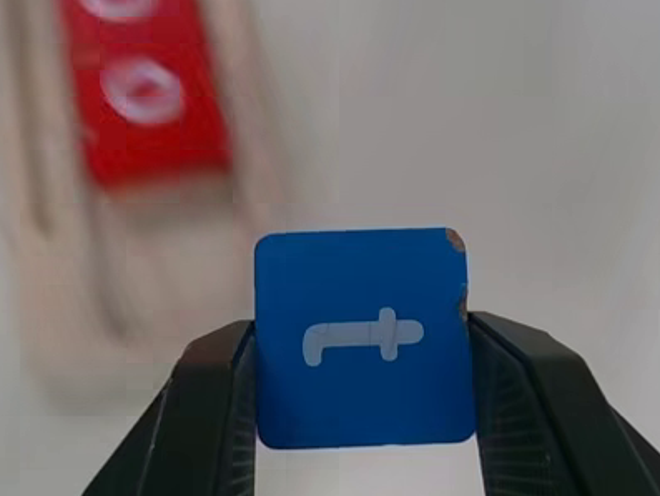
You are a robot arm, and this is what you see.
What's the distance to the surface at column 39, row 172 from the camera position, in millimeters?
149 mm.

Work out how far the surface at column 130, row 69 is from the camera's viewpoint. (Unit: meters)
0.150 m.

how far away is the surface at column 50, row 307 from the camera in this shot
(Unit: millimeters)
143 mm.

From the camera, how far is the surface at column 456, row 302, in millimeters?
96 mm.

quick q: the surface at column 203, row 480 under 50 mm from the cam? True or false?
False.

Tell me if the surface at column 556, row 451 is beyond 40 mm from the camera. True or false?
True.

